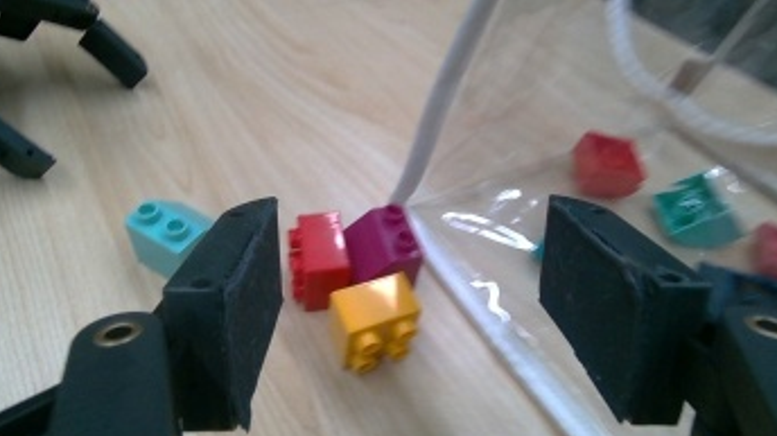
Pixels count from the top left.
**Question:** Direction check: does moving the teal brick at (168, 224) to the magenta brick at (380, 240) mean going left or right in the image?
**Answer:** Right.

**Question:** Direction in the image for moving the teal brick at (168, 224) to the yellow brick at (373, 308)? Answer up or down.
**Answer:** Down.

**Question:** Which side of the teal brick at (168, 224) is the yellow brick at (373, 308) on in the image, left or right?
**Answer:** Right.

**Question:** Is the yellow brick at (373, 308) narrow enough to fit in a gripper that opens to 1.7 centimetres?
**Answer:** No.

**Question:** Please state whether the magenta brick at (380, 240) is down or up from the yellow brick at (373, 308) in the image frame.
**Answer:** Up.

